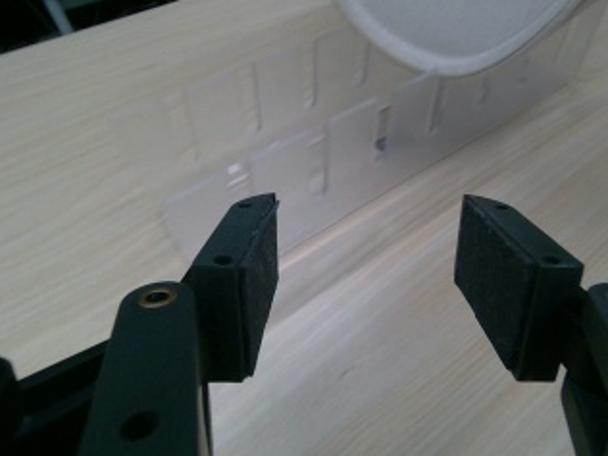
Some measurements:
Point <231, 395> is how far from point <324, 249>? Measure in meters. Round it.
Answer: 0.08 meters.
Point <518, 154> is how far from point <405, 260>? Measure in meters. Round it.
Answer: 0.11 meters.
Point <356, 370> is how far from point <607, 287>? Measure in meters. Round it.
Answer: 0.12 meters.
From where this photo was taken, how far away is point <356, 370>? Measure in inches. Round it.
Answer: 7 inches.
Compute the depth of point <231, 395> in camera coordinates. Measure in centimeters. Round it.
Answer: 18 centimeters.
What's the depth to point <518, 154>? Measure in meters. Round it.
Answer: 0.25 meters.
